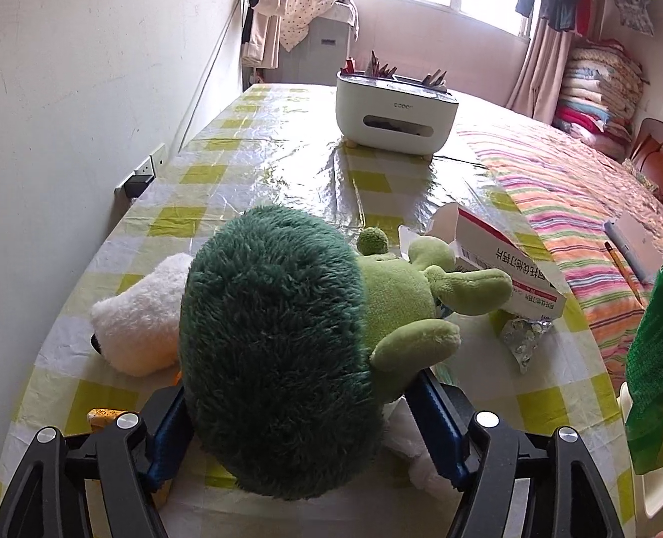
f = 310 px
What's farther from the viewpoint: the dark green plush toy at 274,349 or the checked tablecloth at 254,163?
checked tablecloth
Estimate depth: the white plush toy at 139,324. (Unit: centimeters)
16.1
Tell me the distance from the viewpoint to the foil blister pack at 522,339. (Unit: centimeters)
22.3
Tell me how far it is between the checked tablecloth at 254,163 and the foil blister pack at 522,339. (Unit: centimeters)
39.7
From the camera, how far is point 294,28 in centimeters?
147.5
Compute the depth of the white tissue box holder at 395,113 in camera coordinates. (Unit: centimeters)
42.8
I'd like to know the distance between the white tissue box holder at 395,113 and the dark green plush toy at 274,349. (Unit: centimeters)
45.5
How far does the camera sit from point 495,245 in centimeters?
21.8
